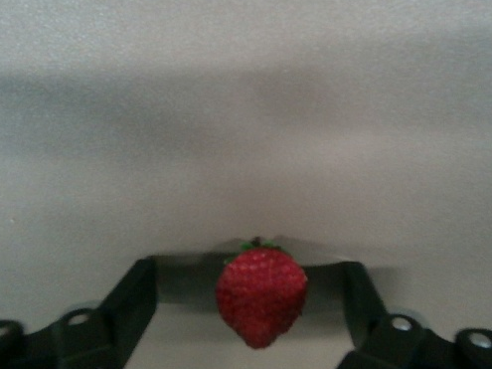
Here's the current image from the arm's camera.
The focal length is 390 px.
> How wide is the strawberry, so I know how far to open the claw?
3.1 centimetres
